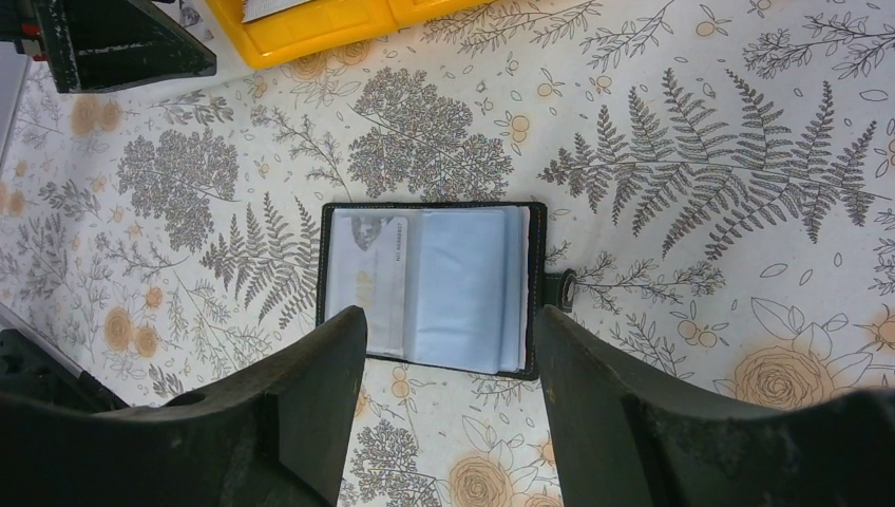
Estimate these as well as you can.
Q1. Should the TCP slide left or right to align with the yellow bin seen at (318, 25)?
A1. Hmm, left.

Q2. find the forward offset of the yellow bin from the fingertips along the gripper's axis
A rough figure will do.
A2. 0.22 meters ahead.

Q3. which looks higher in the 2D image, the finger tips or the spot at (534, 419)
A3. In the 2D image, the finger tips appear higher than the spot at (534, 419).

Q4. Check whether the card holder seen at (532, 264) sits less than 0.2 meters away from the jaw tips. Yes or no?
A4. yes

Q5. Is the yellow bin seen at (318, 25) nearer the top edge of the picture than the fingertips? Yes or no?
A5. Yes.

